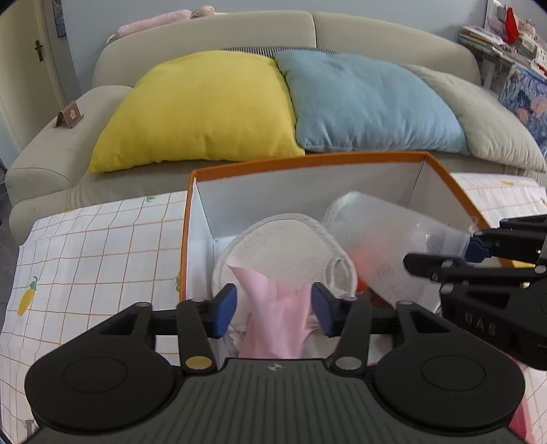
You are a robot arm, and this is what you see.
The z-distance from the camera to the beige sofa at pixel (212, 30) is 0.76 meters.
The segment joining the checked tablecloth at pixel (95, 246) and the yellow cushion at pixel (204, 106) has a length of 0.29 meters.
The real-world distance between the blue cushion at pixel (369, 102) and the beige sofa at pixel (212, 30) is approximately 0.77 meters.
